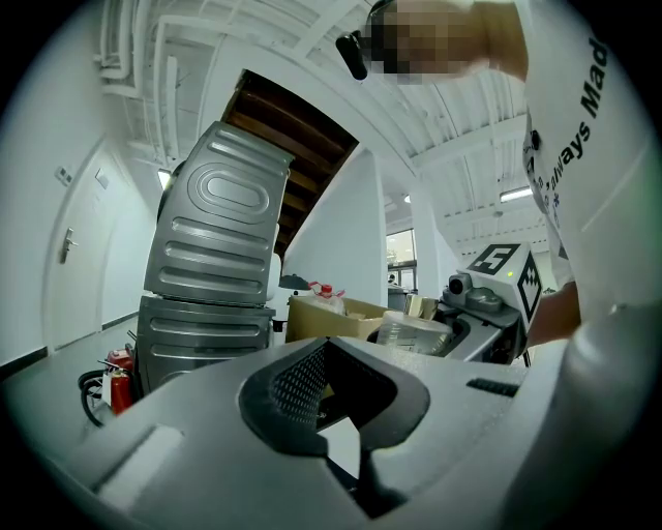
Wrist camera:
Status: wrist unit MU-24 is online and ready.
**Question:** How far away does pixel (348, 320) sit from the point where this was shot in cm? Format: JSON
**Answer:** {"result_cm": 61}

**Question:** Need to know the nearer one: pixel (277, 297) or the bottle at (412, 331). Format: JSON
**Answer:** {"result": "bottle at (412, 331)"}

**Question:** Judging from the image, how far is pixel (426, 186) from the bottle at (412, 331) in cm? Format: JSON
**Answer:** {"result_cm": 230}

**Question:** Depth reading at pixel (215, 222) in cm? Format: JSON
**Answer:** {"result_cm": 52}

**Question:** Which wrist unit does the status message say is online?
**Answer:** Unit MU-24

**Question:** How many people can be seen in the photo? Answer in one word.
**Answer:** One

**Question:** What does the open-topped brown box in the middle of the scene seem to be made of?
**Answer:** It seems to be made of cardboard.

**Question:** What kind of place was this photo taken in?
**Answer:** It is an indoor room with white walls and a white ceiling with exposed beams and pipes.

